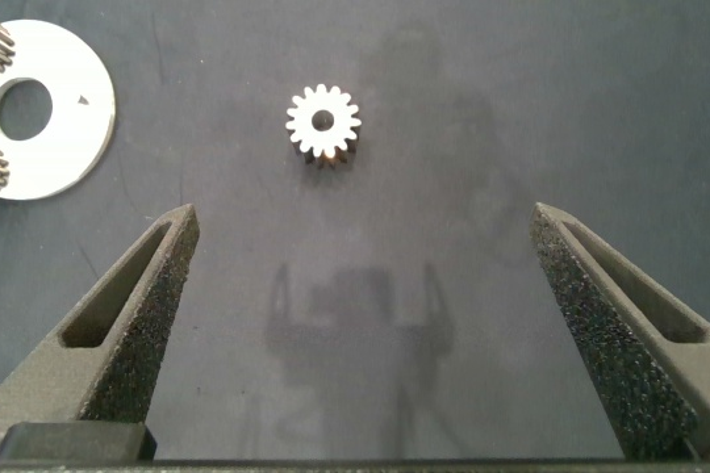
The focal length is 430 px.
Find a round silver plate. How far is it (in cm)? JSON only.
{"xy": [50, 159], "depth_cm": 32.1}
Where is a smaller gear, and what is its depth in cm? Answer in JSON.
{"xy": [322, 126], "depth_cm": 30.5}
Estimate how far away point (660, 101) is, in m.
0.305
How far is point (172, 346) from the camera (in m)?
0.313
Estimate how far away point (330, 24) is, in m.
0.322
